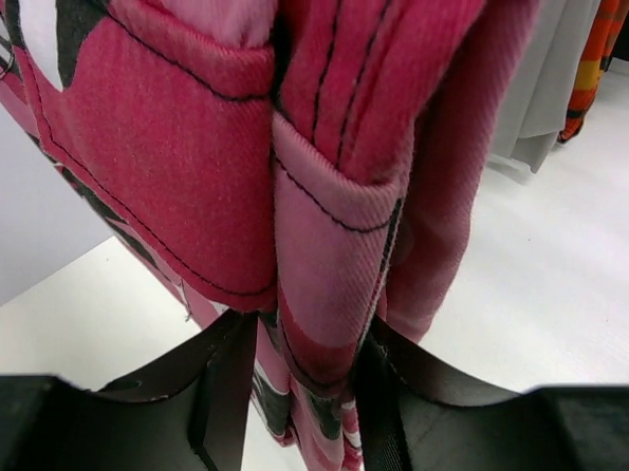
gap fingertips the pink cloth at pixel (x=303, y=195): 0.08 meters.
